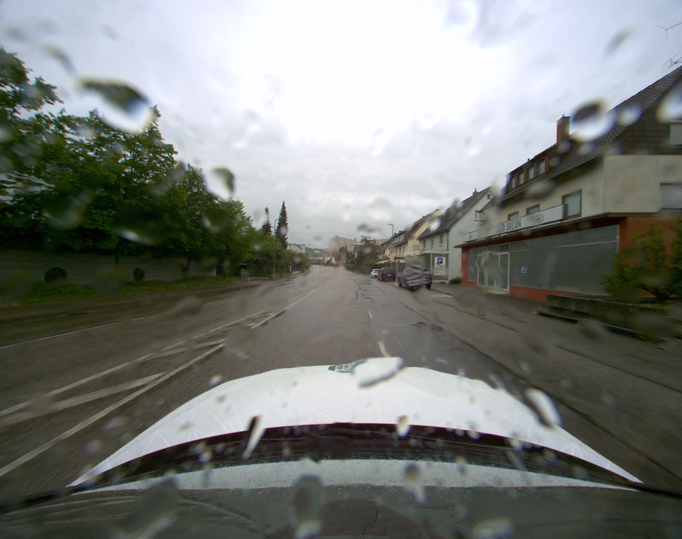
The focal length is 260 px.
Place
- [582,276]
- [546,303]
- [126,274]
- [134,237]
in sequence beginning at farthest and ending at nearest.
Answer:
[126,274]
[134,237]
[582,276]
[546,303]

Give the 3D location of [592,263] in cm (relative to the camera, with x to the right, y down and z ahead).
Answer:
(910, -17, 943)

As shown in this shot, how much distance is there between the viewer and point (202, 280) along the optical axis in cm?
2222

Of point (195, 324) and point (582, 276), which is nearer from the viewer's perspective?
point (195, 324)

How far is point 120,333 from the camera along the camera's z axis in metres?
6.23

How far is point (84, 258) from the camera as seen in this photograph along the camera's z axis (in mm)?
14628

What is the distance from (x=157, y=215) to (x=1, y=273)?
21.4 feet

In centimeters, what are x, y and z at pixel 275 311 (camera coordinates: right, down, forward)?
(-264, 159, 954)

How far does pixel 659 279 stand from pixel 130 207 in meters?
21.6

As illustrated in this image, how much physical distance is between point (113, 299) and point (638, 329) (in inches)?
722

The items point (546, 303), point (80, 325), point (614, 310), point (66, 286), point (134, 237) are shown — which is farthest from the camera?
point (134, 237)

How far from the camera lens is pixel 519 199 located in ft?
55.2

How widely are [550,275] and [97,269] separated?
24.3 meters

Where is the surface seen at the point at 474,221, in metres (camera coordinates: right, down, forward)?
(14.36, -5.09, 28.48)

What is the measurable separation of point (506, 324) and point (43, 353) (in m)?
10.1

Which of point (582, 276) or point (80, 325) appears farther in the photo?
point (582, 276)

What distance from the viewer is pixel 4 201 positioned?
9.37 metres

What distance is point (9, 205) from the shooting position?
1027 centimetres

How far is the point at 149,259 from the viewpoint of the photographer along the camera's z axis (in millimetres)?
19261

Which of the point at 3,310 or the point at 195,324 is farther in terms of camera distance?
the point at 3,310

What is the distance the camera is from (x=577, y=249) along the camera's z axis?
10.0m

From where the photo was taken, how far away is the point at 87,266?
14770 millimetres

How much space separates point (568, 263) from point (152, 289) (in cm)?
2135
